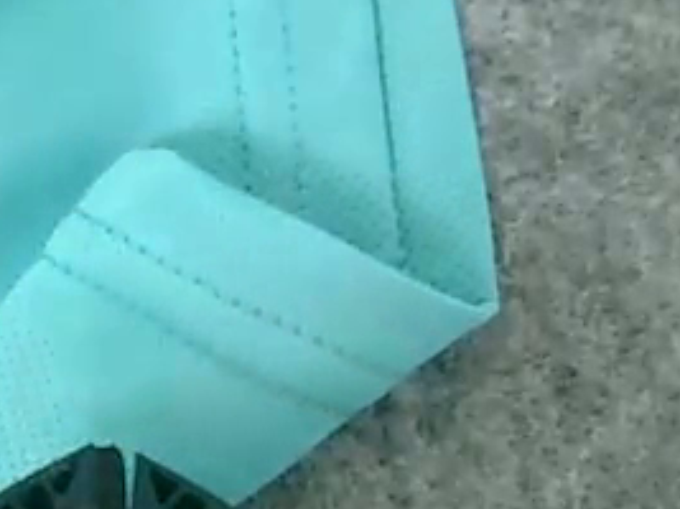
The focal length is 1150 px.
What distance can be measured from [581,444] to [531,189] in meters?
0.03

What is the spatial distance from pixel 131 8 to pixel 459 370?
59 millimetres

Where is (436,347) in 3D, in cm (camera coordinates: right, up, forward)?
(1.1, -1.1, 13.6)

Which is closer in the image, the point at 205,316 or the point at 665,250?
the point at 205,316

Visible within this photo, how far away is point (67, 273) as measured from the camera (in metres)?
0.13

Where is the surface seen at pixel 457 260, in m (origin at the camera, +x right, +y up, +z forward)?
(0.014, -0.001, 0.142)

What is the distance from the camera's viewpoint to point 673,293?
0.473 feet

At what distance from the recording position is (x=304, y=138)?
0.14 metres

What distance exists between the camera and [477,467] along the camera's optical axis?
0.14m

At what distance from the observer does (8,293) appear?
0.13 metres

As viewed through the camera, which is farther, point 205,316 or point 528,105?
point 528,105

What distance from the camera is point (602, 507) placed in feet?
0.46

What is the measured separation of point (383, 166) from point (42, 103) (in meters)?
0.04

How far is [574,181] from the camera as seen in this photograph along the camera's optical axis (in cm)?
14.6

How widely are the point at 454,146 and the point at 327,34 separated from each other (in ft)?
0.07

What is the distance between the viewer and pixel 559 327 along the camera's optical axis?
0.14 metres

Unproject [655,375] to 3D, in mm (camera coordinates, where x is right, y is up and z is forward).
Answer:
(37, -15, 142)

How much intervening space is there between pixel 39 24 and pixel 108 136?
15mm

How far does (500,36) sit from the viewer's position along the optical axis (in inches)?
5.85

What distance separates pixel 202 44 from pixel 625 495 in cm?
7.3
